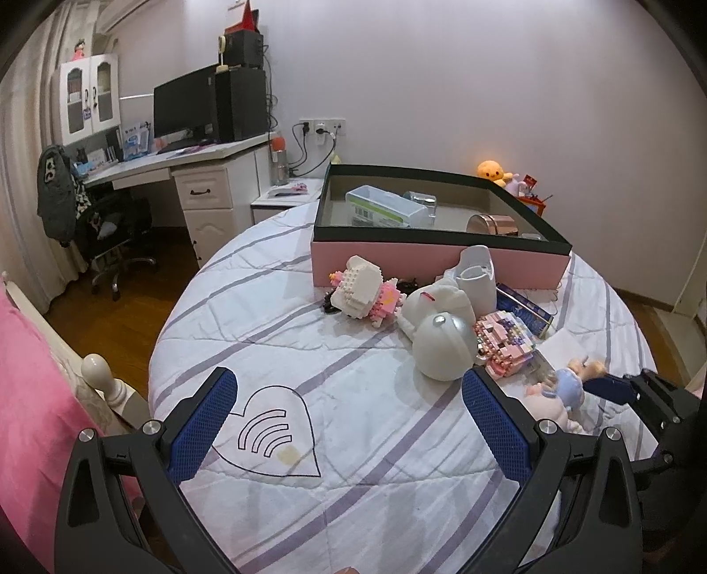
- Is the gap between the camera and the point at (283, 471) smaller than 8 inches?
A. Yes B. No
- A
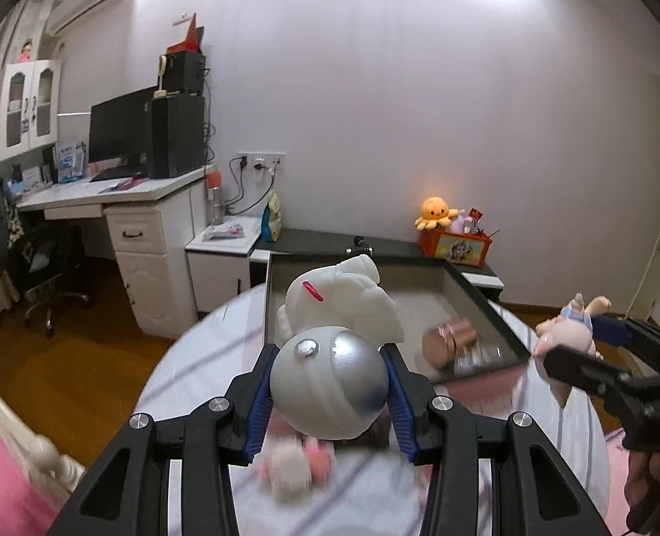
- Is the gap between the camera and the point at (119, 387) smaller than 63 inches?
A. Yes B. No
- A
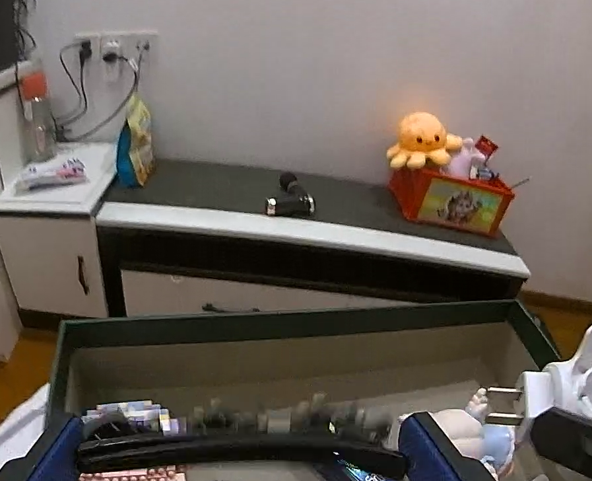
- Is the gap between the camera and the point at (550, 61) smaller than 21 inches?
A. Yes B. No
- B
